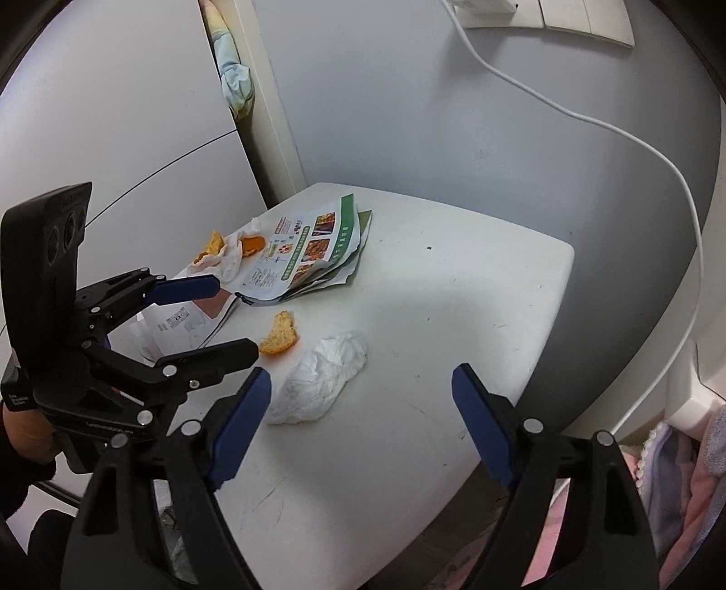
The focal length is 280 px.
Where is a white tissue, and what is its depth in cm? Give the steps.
Position in the image: (311, 388)
Endpoints: (297, 364), (337, 396)
Span in the image = √((337 − 297)² + (396 − 364)²) = 51 px
Physical span ≈ 2.9 cm
Depth = focal length × physical span / span in the image = 280 × 2.9 / 51 = 15.9 cm
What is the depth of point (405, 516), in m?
0.100
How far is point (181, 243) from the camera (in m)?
0.400
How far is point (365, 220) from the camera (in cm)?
28.6
